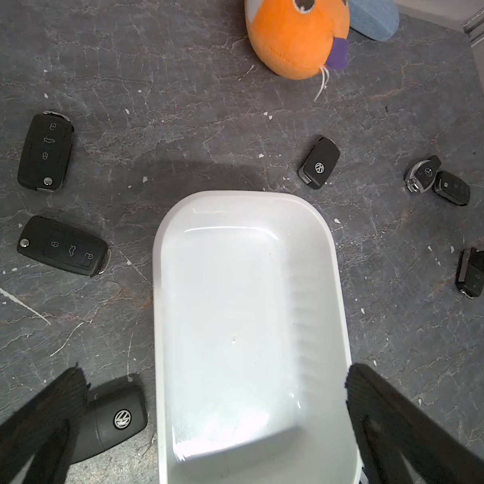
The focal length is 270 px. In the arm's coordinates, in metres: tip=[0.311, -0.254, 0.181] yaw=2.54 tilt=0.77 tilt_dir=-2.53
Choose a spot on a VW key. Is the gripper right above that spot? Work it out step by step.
VW key: at (119, 419)
Where the gripper would land: (157, 335)
Offset right in the picture ≈ -0.028 m
Offset up in the picture ≈ -0.056 m
Picture right, in the arm's axes = (cos(yaw), sin(yaw)) = (cos(2.54), sin(2.54)) = (-0.824, 0.566)
Picture up, in the arm's axes = (-sin(yaw), cos(yaw)) = (-0.566, -0.824)
Move = offset right * picture right + offset up * picture up = -0.028 * (-0.824, 0.566) + (-0.056) * (-0.566, -0.824) = (0.055, 0.030) m
New position = tip + move = (0.311, -0.254) + (0.055, 0.030) = (0.366, -0.224) m
Length of the move = sqrt(0.055^2 + 0.030^2) = 0.063 m
Lined up (within 0.02 m)? 0.063 >= 0.02, so no
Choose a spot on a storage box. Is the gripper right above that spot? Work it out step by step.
Storage box: at (249, 301)
Where the gripper would land: (157, 335)
Offset right in the picture ≈ 0.090 m
Offset up in the picture ≈ 0.028 m
Picture right, in the arm's axes = (cos(yaw), sin(yaw)) = (cos(2.54), sin(2.54)) = (-0.824, 0.566)
Picture up, in the arm's axes = (-sin(yaw), cos(yaw)) = (-0.566, -0.824)
Move = offset right * picture right + offset up * picture up = 0.090 * (-0.824, 0.566) + 0.028 * (-0.566, -0.824) = (-0.090, 0.028) m
New position = tip + move = (0.311, -0.254) + (-0.090, 0.028) = (0.221, -0.226) m
Length of the move = sqrt((-0.090)^2 + 0.028^2) = 0.094 m
Lined up (within 0.02 m)? 0.094 >= 0.02, so no
